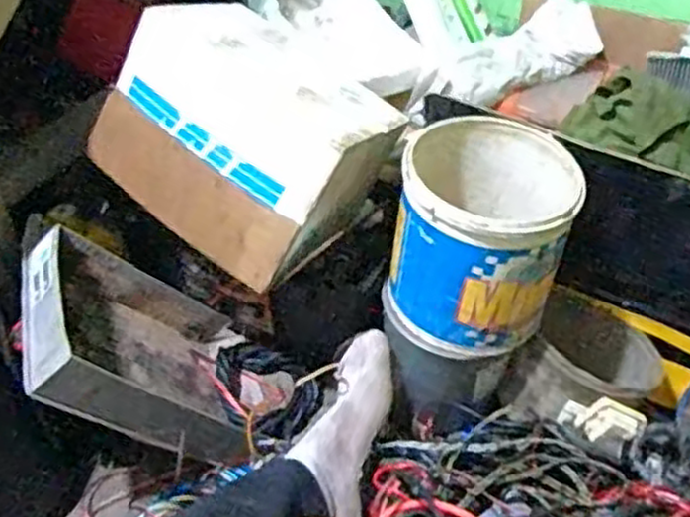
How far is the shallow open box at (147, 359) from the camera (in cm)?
83.5
